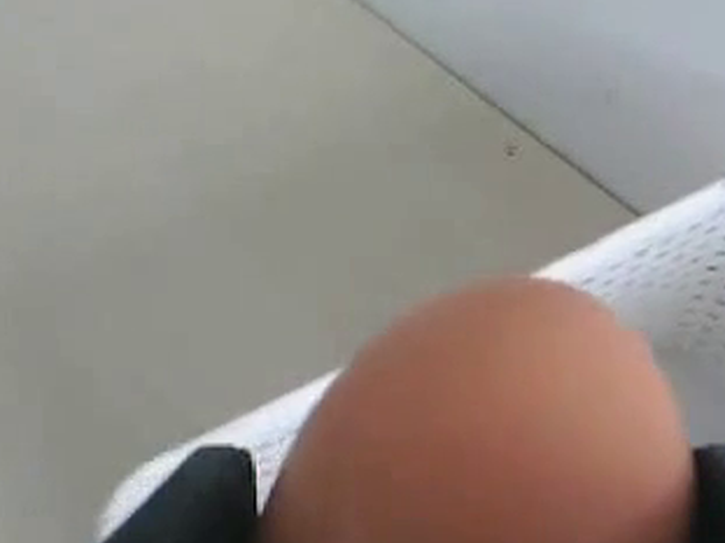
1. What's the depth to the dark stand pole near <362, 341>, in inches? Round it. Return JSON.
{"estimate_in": null}
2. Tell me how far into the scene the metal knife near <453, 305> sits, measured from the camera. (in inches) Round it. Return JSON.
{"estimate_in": null}
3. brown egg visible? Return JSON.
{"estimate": true}
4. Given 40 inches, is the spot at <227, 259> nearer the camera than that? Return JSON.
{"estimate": true}
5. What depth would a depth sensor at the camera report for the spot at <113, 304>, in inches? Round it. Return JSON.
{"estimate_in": 16}
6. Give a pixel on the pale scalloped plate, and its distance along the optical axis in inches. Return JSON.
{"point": null, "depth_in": null}
